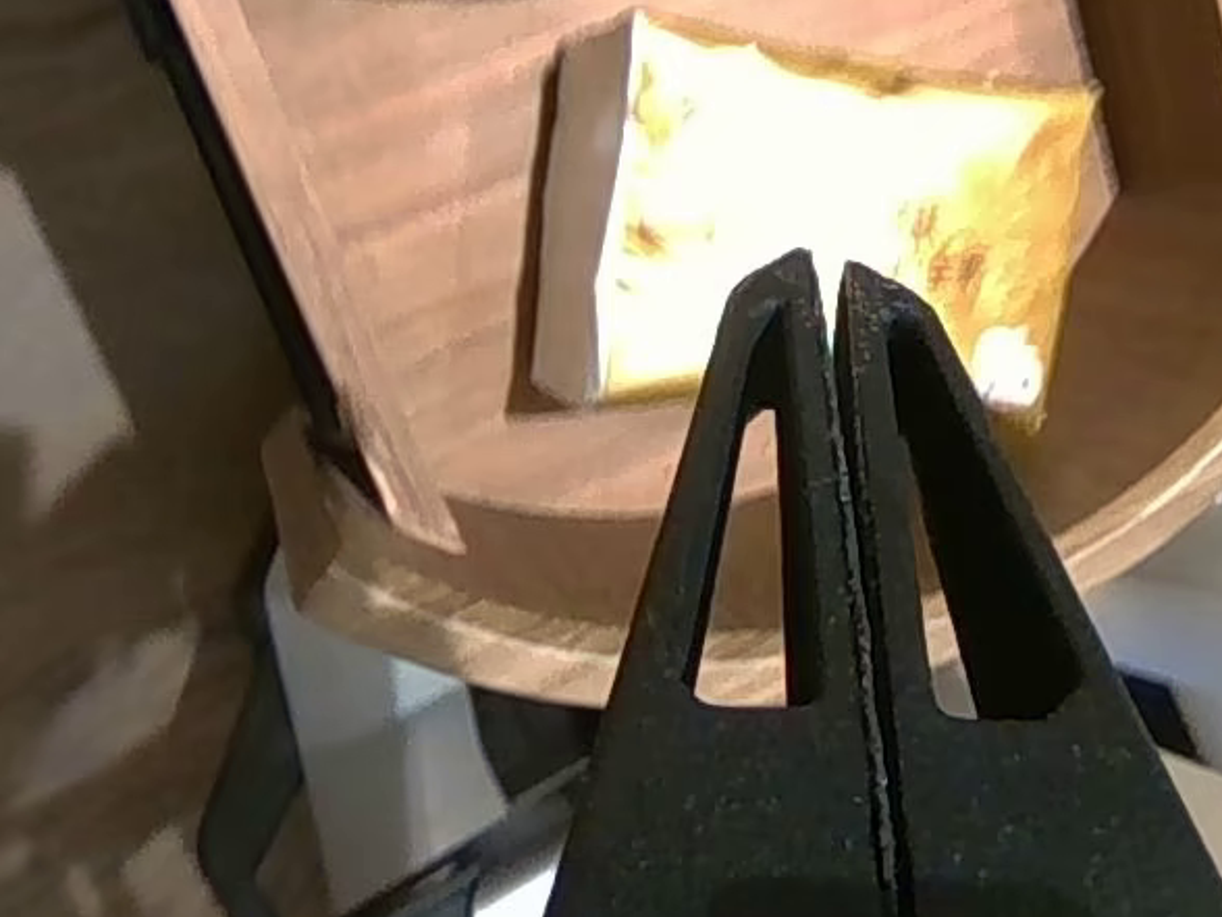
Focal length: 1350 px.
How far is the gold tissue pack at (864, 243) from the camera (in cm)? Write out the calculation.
Actual size ≈ 14.6 cm
Opposite edges: (542, 198), (1067, 272)
Size in the image = √((1067 - 542)² + (272 - 198)²) = 530 px
Distance = focal length · actual size / size in the image = 1350 · 14.6 / 530 = 37.2 cm
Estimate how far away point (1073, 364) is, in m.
0.407
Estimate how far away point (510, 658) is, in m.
0.293
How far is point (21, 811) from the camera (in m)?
0.857
